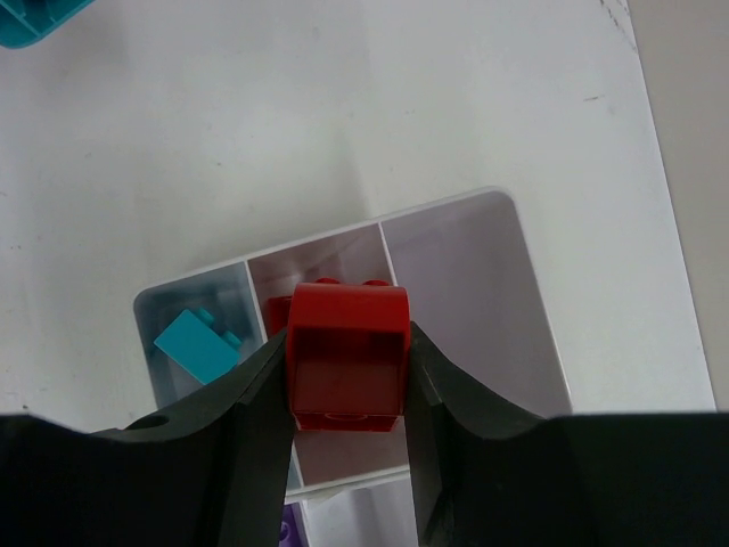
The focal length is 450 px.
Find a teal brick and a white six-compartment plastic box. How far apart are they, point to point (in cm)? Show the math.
Teal brick: pixel (196, 342), depth ≈ 19.0 cm
White six-compartment plastic box: pixel (450, 211), depth ≈ 18.2 cm
Gap in the image plane ≈ 11.9 cm
Depth gap = 19.0 - 18.2 = 0.8 cm
Total distance = sqrt(gap in the image plane^2 + depth gap^2) = sqrt(11.9^2 + 0.8^2) = 11.9 cm
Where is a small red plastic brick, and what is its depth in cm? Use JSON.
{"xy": [347, 331], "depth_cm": 11.8}
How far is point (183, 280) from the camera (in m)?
0.183
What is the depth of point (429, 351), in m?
0.115
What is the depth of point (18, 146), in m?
0.236
